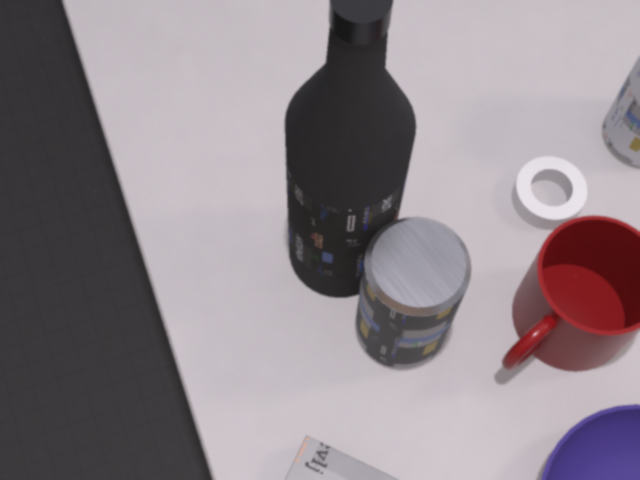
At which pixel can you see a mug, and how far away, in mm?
(584,291), 707 mm

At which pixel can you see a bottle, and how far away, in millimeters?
(346, 151), 522 millimeters

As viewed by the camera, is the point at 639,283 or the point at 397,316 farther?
the point at 639,283

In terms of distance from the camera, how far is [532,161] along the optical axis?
734mm

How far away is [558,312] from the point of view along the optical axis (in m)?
0.616

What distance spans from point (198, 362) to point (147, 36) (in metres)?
0.285

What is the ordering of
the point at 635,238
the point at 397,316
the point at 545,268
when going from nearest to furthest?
the point at 397,316 → the point at 635,238 → the point at 545,268

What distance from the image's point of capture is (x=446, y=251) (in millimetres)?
590

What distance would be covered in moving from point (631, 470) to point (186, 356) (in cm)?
31.8

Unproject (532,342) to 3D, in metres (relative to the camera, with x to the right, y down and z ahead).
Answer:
(0.137, 0.066, 0.621)

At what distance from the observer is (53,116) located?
1.647 metres

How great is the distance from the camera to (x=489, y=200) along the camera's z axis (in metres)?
0.741

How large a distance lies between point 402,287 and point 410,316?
0.018 meters

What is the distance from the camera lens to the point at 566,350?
2.136 feet

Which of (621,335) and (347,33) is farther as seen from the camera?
(621,335)

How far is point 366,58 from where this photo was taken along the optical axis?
1.534 feet

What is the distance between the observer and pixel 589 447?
65.1 centimetres

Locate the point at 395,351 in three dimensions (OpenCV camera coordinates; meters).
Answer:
(0.051, 0.075, 0.646)

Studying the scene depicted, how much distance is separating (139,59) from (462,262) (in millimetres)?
349
